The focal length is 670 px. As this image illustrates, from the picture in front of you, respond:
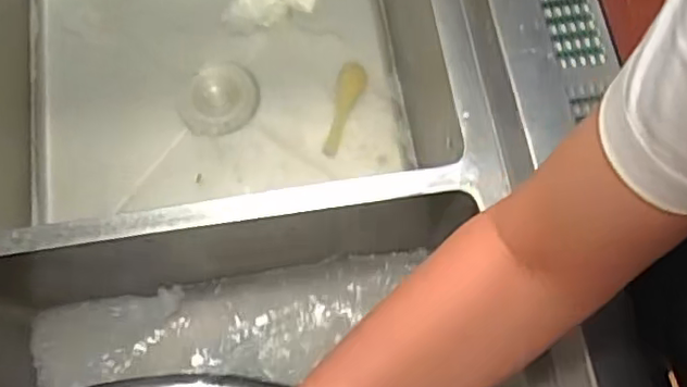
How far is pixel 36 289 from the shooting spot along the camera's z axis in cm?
72.5

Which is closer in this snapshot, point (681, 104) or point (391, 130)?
point (681, 104)

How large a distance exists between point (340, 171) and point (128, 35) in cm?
35.7

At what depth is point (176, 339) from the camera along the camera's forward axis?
0.806 meters

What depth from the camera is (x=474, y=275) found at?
1.220ft

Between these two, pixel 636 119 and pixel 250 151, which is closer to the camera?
pixel 636 119

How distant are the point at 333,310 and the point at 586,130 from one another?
52.1cm

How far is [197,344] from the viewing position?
0.812m

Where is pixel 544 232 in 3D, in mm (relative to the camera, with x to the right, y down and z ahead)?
(107, 21, 361)

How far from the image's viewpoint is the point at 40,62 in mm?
933

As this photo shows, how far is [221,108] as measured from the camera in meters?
0.905

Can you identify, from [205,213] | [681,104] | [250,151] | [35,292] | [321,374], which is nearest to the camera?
[681,104]

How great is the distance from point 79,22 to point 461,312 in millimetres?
790

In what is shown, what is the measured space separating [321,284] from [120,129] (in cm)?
35.7

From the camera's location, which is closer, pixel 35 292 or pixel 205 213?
pixel 205 213

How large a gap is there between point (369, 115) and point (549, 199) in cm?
55.0

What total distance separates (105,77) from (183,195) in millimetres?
209

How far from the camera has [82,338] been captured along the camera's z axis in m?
0.771

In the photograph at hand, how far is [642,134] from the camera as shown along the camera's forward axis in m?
0.281

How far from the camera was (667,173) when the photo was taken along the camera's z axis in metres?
0.279

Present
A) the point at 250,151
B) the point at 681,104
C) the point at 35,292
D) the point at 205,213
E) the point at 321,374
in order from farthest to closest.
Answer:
the point at 250,151 → the point at 35,292 → the point at 205,213 → the point at 321,374 → the point at 681,104

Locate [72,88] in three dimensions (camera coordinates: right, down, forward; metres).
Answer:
(-0.372, -0.144, 0.923)

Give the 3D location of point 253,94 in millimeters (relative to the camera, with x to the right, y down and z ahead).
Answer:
(-120, -134, 904)
